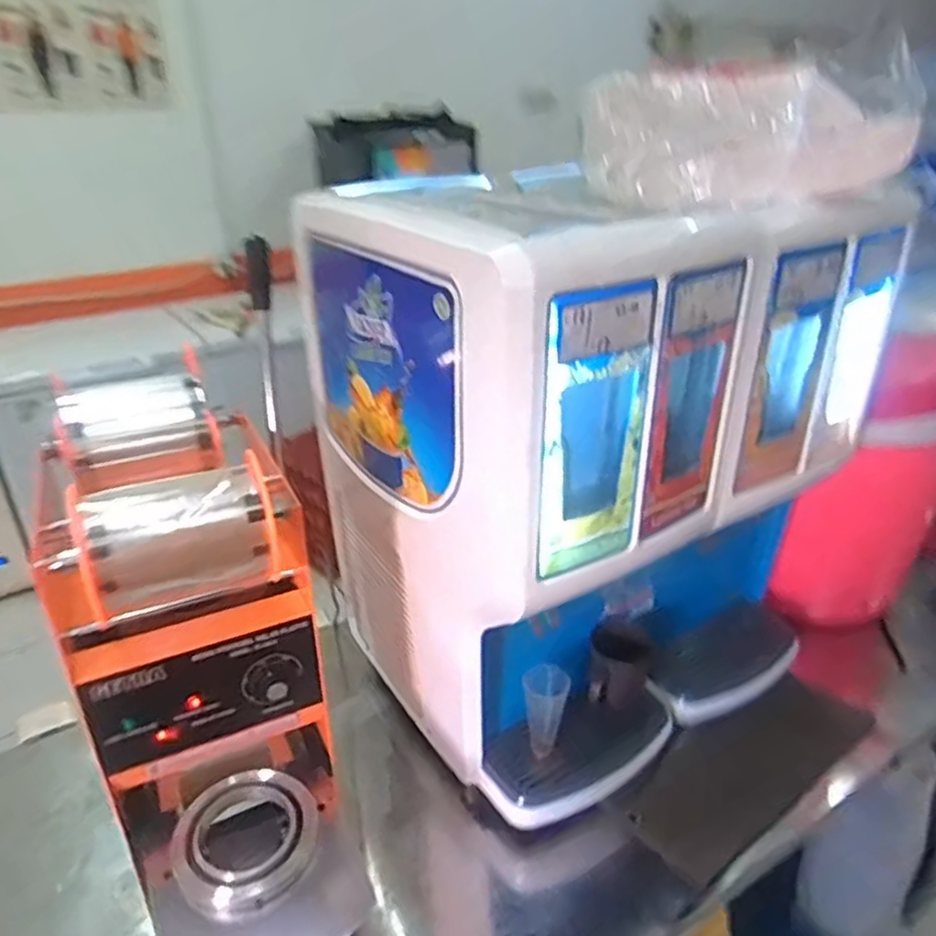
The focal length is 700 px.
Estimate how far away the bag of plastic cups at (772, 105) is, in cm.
67.9
